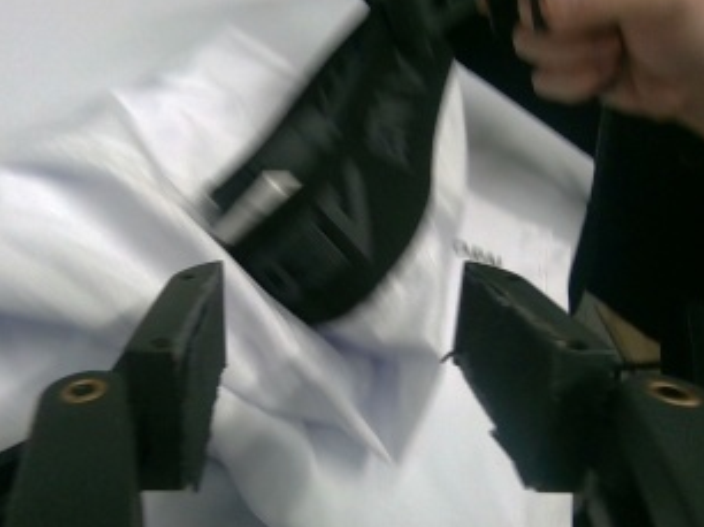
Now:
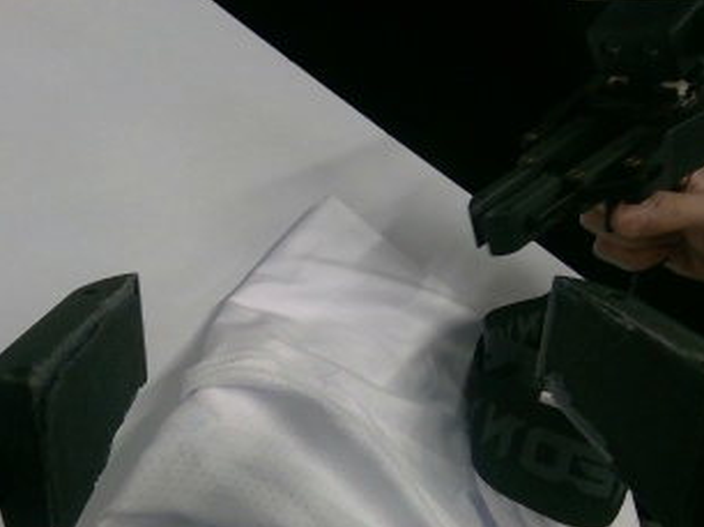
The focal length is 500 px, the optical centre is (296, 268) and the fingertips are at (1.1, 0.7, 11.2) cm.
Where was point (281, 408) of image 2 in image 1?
[89, 194]
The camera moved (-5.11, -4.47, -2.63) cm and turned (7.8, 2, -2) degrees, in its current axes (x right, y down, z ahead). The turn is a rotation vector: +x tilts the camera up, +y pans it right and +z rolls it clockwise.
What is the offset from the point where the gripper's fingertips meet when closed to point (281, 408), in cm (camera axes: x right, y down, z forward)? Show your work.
Match in image 1: (89, 194)
Lens distortion: small
Without the rotation = (89, 194) rotated by (-7.8, -2, 2) degrees = (72, 255)
Disparity in x = 72 - 281 = -209 px
Pixels from centre = 72 - 296 = -224 px
Depth = (focal length * move right - pixels from centre * move ahead) / disparity = (500 * (-5.11) - (-224) * (-2.63)) / (-209) = (-2555 - 589.12) / (-209) = -3144.12 / (-209) = 15.0 cm
Right of the camera = (x - centre x) * depth / focal length = (281 - 296) * 15.0 / 500 = -0.5 cm
Down from the camera = (y - centre y) * depth / focal length = (408 - 268) * 15.0 / 500 = 4.2 cm
Offset = (right, down, depth) - fingertips = (-0.5, 4.2, 15.0) - (1.1, 0.7, 11.2) = (-1.6, 3.5, 3.8) cm
Between the fingers? no
